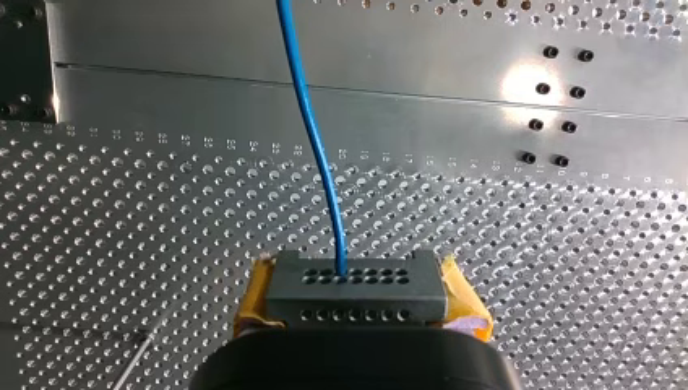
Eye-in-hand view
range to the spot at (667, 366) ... 51.1 cm
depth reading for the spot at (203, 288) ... 48.0 cm
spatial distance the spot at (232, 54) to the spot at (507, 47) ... 23.0 cm
